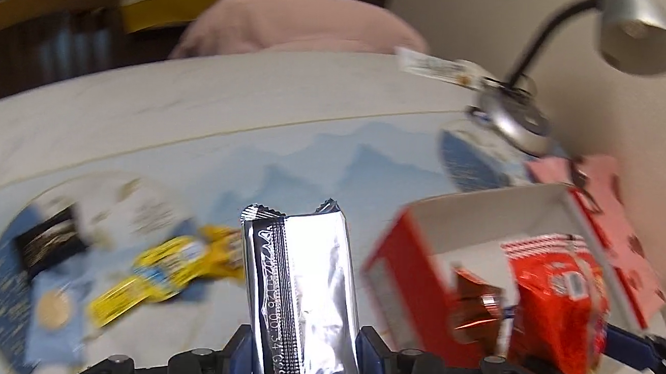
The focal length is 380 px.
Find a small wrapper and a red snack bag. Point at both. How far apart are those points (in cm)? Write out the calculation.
Small wrapper: at (298, 258), depth ≈ 15.4 cm
Red snack bag: at (560, 322), depth ≈ 15.3 cm
Offset in the image plane ≈ 13.1 cm
Depth offset = 15.4 - 15.3 = 0.1 cm
Total distance = √(offset in the image plane² + depth offset²) = √(13.1² + 0.1²) = 13.1 cm
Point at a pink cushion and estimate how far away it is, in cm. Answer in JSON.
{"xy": [255, 20], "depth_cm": 67.2}
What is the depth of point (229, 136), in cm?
45.1
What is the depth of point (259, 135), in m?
0.464
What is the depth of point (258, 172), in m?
0.431
